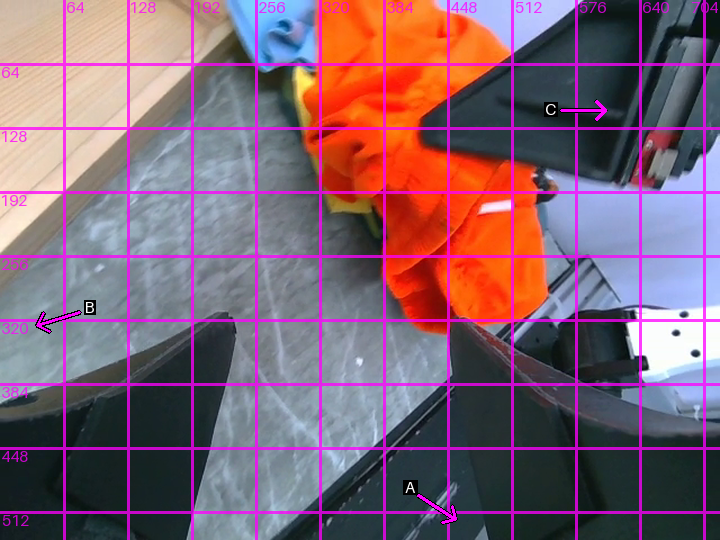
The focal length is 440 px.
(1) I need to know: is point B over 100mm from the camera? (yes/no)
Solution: yes
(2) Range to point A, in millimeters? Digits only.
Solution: 420
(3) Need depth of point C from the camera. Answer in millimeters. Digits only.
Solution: 161
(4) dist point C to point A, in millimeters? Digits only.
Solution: 394
